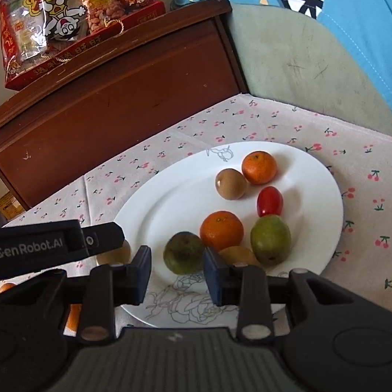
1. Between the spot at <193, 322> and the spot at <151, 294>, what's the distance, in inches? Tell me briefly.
About 1.7 inches apart.
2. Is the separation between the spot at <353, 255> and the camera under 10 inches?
yep
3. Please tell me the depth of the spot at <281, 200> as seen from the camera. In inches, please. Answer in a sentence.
I'd estimate 8.0 inches.
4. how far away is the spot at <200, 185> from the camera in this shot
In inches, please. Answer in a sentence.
The camera is 10.9 inches from the spot at <200, 185>.
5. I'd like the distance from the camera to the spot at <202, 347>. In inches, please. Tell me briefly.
Depth: 2.1 inches.
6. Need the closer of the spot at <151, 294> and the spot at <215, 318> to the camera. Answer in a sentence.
That would be the spot at <215, 318>.
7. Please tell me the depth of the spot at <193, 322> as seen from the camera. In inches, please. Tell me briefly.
Roughly 6.1 inches from the viewpoint.
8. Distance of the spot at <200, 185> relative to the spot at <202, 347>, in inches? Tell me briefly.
Close to 8.9 inches.
